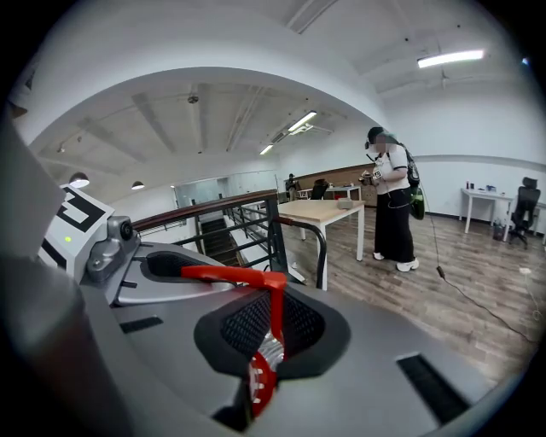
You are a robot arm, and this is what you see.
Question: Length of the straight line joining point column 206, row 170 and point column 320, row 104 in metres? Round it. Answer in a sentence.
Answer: I get 5.7 m.

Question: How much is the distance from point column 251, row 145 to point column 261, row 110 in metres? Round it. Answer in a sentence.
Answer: It comes to 2.8 m.

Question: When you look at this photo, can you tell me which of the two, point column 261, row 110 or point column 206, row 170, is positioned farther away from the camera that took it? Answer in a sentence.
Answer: Point column 206, row 170 sits farther back.

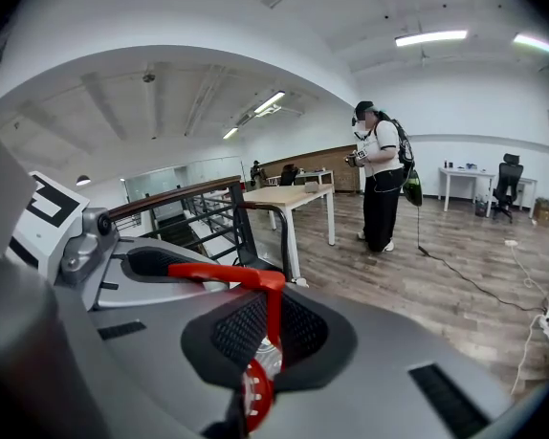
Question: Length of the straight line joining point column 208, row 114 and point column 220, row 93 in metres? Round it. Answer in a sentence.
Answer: I get 1.3 m.

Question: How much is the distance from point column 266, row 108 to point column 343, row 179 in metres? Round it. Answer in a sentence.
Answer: It comes to 3.1 m.

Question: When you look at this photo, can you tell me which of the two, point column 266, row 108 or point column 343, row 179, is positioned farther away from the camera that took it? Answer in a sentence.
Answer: Point column 343, row 179 sits farther back.

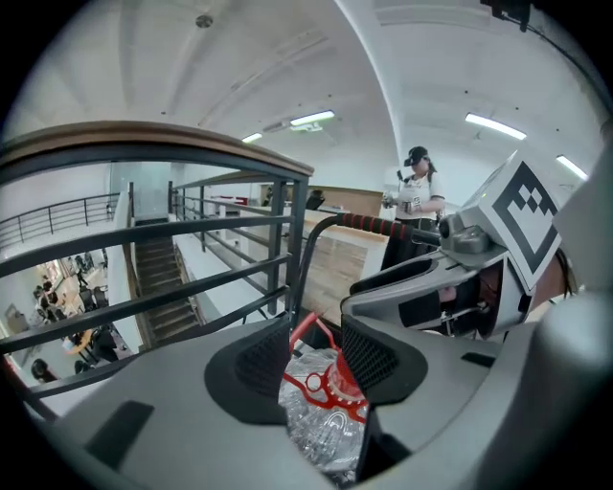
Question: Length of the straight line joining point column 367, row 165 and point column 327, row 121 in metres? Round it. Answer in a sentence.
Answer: I get 1.7 m.

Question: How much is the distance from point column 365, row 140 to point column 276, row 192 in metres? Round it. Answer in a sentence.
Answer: It comes to 4.3 m.

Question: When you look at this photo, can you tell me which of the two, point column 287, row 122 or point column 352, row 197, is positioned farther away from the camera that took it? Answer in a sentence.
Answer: Point column 352, row 197 sits farther back.

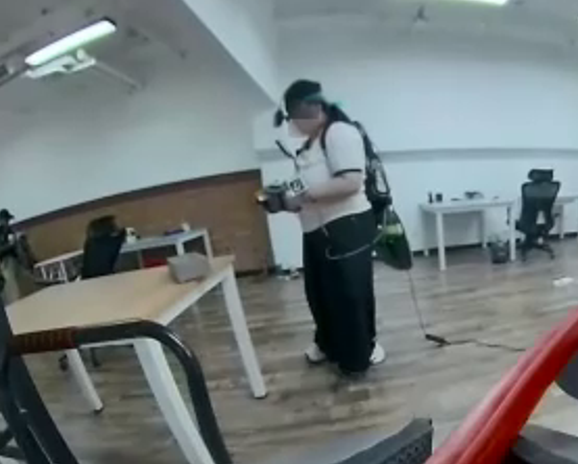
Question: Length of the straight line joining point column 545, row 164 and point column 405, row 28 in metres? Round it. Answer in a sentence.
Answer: I get 2.8 m.

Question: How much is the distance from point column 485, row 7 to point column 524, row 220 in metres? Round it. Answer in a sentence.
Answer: It comes to 2.8 m.

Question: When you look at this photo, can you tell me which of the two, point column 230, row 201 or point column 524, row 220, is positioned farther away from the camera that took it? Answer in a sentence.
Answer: Point column 230, row 201 sits farther back.

